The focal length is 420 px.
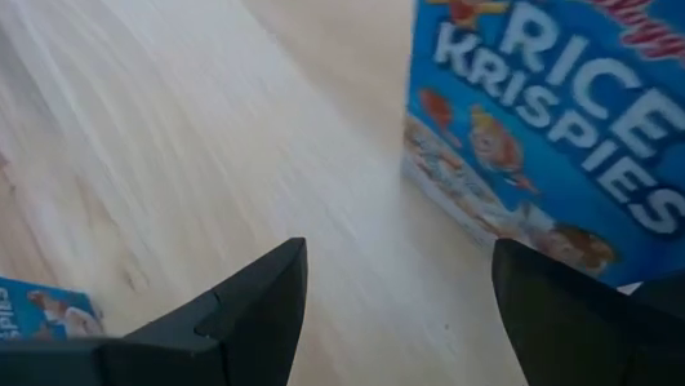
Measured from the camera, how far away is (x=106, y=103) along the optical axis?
0.183 meters

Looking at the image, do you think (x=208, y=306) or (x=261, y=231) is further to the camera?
(x=261, y=231)

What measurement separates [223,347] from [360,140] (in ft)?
0.378

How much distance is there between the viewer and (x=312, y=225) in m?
0.154

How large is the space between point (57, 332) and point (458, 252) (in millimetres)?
240

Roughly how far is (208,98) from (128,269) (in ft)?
0.600

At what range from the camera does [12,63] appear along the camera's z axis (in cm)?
38.9

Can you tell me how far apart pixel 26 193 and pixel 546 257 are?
0.386m

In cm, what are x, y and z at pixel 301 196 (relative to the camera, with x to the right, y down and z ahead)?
(-1.5, 0.1, 15.9)

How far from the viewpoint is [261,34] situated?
0.610 ft

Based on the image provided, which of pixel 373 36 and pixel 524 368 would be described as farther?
pixel 373 36

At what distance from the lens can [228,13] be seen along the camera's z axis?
7.57 inches

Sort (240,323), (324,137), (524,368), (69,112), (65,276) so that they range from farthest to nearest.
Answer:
1. (69,112)
2. (65,276)
3. (324,137)
4. (524,368)
5. (240,323)

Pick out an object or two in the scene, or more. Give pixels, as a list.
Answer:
- blue box (565, 105)

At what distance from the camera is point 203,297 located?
0.239 feet

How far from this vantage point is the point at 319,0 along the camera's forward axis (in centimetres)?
18.9

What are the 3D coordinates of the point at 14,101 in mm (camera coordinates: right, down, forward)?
(-285, -80, 374)

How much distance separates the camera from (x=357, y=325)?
0.140 meters
